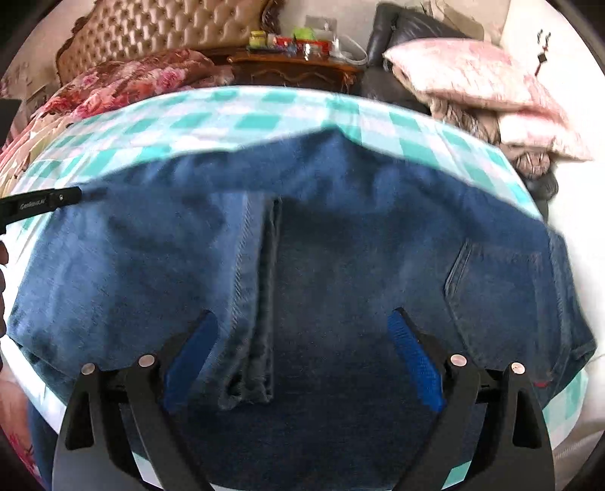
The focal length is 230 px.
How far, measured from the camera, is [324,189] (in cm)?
17.6

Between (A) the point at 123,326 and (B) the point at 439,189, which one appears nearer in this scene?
(A) the point at 123,326

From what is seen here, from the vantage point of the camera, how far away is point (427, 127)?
1.144ft

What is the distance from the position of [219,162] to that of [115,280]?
132mm

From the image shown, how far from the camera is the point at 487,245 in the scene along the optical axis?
17.1cm

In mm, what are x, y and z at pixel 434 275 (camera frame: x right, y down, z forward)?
(94, 18, 150)

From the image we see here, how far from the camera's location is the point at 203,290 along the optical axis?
0.419 feet

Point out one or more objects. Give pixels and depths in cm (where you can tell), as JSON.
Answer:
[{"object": "back pocket", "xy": [503, 286], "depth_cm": 14.9}, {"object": "black chair", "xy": [400, 38]}]

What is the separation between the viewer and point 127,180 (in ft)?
0.587

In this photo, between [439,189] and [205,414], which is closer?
[205,414]

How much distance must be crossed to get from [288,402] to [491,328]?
153mm

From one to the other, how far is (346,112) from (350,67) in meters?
0.719

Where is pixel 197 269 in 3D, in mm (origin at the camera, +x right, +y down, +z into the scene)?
(-66, 12, 134)

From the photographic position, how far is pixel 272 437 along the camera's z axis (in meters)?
0.088

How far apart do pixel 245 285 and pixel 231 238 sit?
0.109 ft

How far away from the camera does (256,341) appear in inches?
4.47

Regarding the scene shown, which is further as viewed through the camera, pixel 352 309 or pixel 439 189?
pixel 439 189

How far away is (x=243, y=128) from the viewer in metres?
0.269
